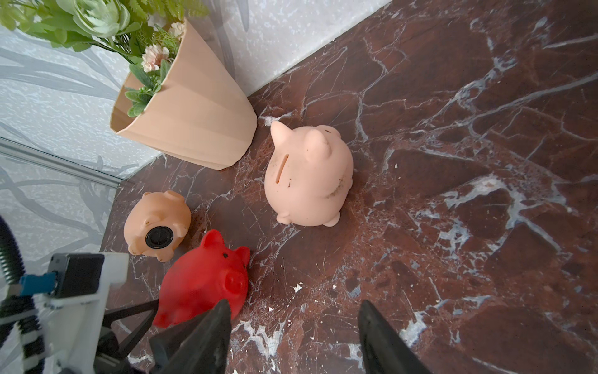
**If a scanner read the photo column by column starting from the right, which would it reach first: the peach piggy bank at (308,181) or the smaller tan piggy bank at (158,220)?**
The peach piggy bank

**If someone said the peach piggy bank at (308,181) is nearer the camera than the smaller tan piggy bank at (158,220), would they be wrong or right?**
Right

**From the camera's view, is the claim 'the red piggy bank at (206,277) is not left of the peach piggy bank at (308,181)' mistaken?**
Yes

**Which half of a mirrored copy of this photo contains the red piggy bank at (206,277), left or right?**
Right

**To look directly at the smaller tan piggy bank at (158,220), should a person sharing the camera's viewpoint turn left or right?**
Left

